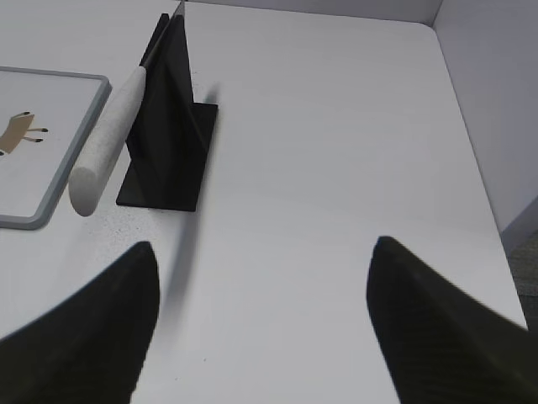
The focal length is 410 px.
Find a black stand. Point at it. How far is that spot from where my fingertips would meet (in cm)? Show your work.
Where the fingertips would meet: pixel (266, 273), depth ≈ 12.1 cm
Black stand: pixel (169, 140), depth ≈ 40.0 cm
Forward = object depth − fingertip depth = 40.0 − 12.1 = 27.9 cm
Right of the fingertips ≈ -9.7 cm
Down from the fingertips ≈ -6.9 cm
Total distance = √(forward² + right² + down²) = √(27.9² + (-9.7)² + (-6.9)²) = 30.3 cm
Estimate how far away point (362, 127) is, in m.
0.499
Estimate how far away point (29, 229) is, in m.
0.389
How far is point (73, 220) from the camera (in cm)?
40.0
